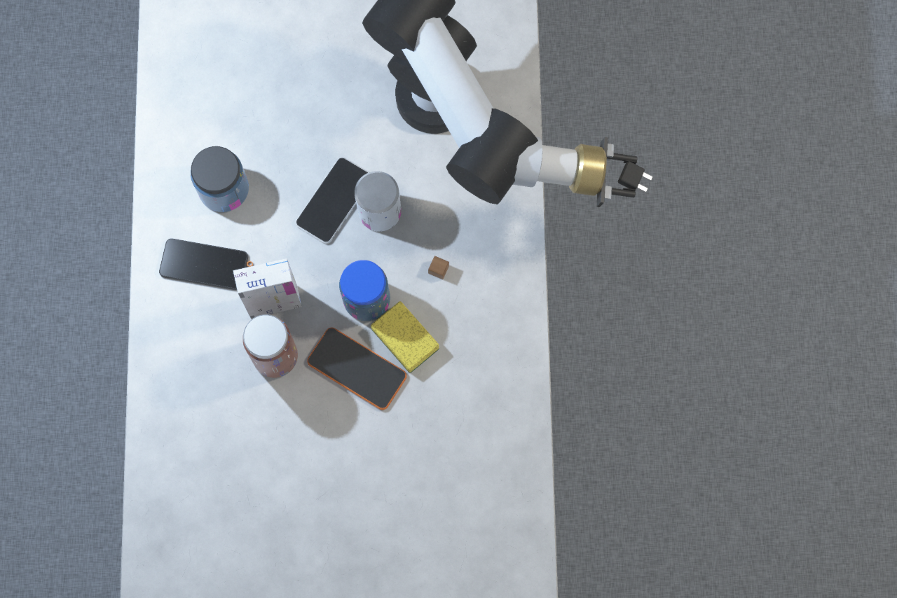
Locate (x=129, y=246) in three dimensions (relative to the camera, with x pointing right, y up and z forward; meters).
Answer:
(-0.685, 0.114, 3.579)

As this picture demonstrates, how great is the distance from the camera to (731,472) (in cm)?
343.9

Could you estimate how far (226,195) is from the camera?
2793mm

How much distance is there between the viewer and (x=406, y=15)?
8.469 feet

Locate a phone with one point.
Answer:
(331, 202)

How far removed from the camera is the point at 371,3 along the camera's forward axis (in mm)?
2972

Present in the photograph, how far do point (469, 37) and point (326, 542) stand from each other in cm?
85.9

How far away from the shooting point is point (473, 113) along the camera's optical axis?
2.583 meters

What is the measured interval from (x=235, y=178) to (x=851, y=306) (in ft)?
4.714

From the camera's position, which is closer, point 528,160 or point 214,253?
point 528,160

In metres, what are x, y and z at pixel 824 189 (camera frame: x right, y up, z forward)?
(0.812, 0.237, 3.595)

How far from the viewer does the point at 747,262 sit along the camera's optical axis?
11.661 ft

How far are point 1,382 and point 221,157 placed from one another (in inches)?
39.36

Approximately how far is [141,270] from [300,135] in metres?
0.361

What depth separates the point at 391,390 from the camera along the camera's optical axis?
9.128 feet

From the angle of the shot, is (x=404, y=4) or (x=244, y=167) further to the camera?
(x=244, y=167)

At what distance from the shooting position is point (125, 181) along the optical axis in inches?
142.40
